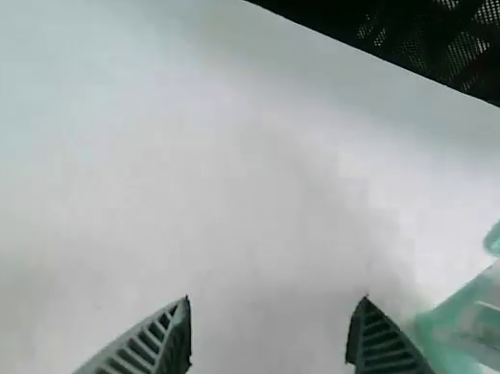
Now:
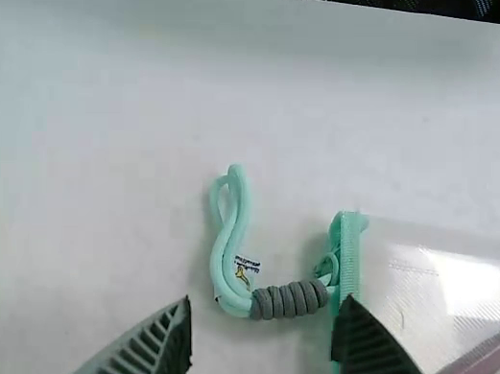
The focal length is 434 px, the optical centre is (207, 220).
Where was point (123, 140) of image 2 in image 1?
[177, 152]
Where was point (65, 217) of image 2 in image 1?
[115, 207]
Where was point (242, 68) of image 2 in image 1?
[293, 114]
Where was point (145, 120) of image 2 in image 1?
[200, 139]
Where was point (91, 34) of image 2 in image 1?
[170, 48]
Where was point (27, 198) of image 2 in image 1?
[85, 182]
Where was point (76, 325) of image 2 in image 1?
[105, 305]
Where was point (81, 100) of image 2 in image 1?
[148, 106]
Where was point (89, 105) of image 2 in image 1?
[155, 112]
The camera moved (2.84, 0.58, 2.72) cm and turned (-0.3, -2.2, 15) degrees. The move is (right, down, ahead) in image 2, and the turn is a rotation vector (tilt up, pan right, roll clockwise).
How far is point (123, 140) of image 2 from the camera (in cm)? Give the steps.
In image 1: (177, 152)
Lens distortion: small
Without the rotation = (177, 152) rotated by (0.3, 2.2, -15) degrees = (177, 158)
Shift in x = 177 − 123 = 54 px
Pixels from centre = 177 − 207 = -30 px
Depth = (focal length × move right − pixels from centre × move ahead) ÷ shift = (434 × 2.84 − (-30) × 2.72) ÷ 54 = (1232.56 − (-81.6)) ÷ 54 = 1314.16 ÷ 54 = 24.3 cm
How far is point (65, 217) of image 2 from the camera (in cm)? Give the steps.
In image 1: (115, 207)
Lens distortion: small
Without the rotation = (115, 207) rotated by (0.3, 2.2, -15) degrees = (132, 227)
Shift in x = 132 − 65 = 67 px
Pixels from centre = 132 − 207 = -75 px
Depth = (focal length × move right − pixels from centre × move ahead) ÷ shift = (434 × 2.84 − (-75) × 2.72) ÷ 67 = (1232.56 − (-204)) ÷ 67 = 1436.56 ÷ 67 = 21.4 cm
